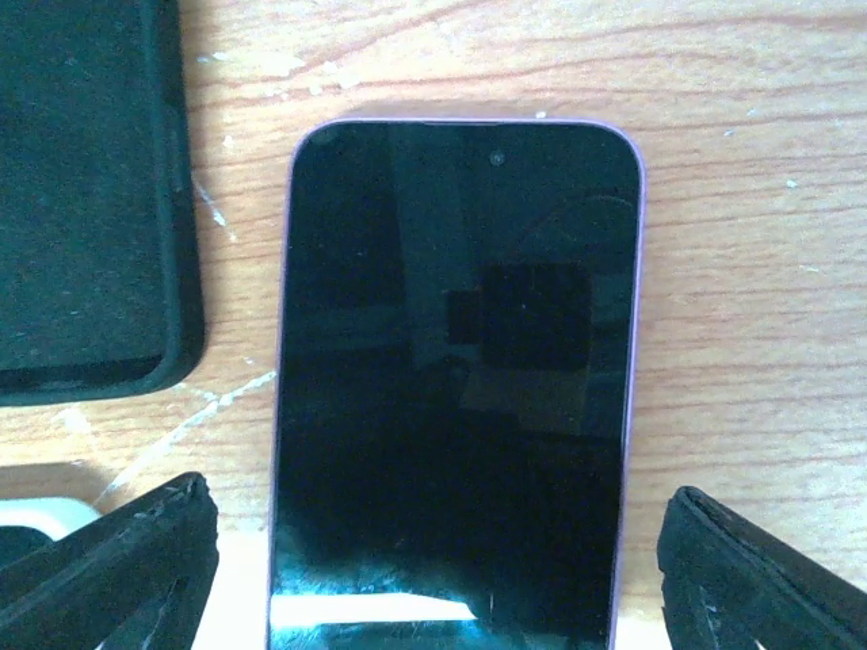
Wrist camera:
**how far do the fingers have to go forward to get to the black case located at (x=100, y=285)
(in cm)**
4.0 cm

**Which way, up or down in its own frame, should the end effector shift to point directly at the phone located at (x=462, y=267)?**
up

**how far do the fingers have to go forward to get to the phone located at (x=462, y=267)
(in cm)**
2.9 cm

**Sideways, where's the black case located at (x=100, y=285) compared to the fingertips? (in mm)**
left by 78 mm

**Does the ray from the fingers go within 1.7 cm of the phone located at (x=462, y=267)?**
no

